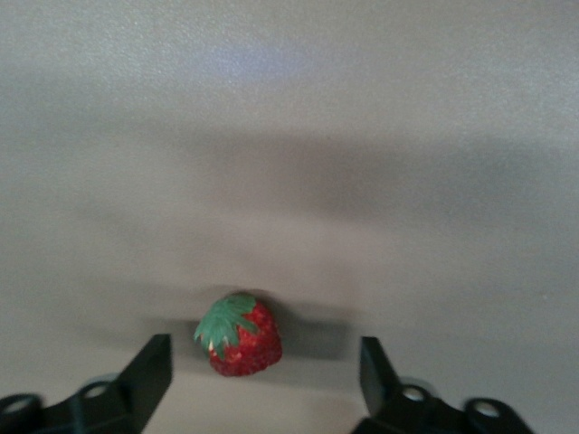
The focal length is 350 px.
Tell me the distance between the surface at <223, 80> and the surface at <495, 312>. Use m. Round it.
Answer:
0.15m.
Work out how far the surface at <495, 312> is from the camera's viewpoint. Use m. Round it.
Answer:
0.15m.
I need to know which of the surface at <266, 381> and the surface at <194, 205> is farther from the camera.
Answer:
The surface at <266, 381>.
